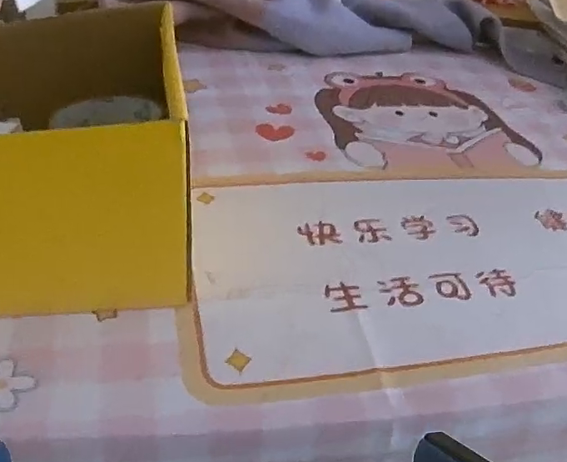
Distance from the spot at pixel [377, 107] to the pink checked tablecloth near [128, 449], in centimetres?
Roughly 42.9 cm.
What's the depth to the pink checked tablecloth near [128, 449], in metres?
Roughly 0.284 m.
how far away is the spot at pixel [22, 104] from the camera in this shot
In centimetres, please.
Roughly 46.8 cm.
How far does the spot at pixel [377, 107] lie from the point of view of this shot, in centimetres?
Roughly 60.5 cm.
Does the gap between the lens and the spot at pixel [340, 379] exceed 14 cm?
Yes.
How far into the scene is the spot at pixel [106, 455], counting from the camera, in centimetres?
Roughly 28.3 cm.
